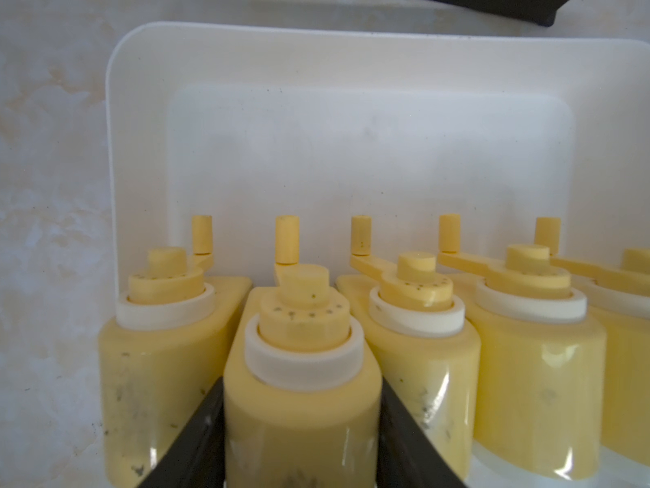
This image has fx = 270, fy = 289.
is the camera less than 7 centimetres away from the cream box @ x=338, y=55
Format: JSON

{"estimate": false}

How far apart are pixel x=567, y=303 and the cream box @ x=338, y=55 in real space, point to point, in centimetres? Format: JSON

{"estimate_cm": 13.7}

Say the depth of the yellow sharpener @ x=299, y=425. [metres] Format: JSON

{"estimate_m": 0.062}

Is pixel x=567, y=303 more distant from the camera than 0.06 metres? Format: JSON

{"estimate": true}

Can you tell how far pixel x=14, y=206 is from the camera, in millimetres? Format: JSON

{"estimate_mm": 151}

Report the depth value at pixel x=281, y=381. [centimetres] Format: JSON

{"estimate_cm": 6.7}

